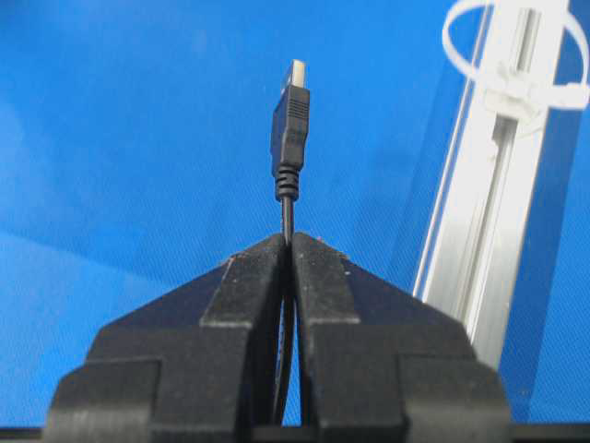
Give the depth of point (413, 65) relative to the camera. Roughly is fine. 26 centimeters.
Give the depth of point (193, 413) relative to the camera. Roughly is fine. 8 centimeters.
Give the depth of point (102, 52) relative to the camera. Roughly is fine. 27 centimeters.
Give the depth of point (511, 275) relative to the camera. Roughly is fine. 21 centimeters.
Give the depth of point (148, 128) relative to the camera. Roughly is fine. 25 centimeters.
